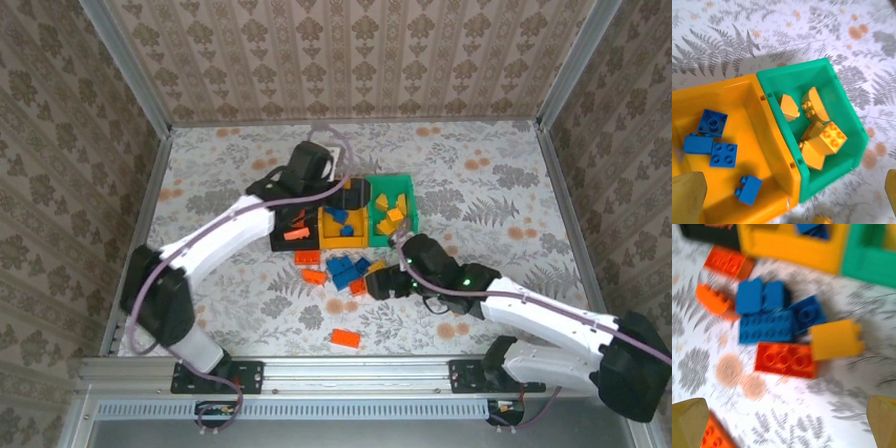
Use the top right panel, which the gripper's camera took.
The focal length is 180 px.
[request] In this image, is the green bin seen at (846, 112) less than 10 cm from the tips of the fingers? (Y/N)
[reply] N
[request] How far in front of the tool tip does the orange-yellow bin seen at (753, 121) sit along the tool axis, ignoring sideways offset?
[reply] 6.6 in
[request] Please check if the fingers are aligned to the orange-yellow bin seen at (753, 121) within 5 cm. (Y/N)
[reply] N
